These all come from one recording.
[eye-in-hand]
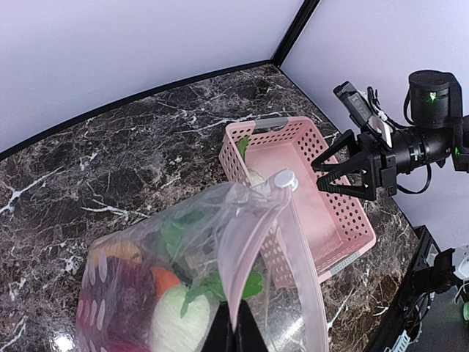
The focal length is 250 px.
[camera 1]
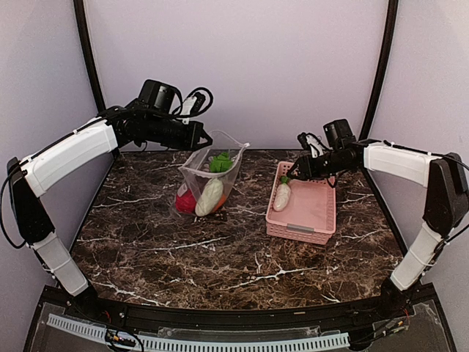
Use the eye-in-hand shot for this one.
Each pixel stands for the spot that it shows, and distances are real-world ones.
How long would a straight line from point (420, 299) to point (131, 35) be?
Estimated: 88.2 cm.
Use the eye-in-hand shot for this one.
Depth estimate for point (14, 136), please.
Depth: 35.5 cm.
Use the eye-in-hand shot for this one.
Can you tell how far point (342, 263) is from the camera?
Somewhere near 35.7 cm.
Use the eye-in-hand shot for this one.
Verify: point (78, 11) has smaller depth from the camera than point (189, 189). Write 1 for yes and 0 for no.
1
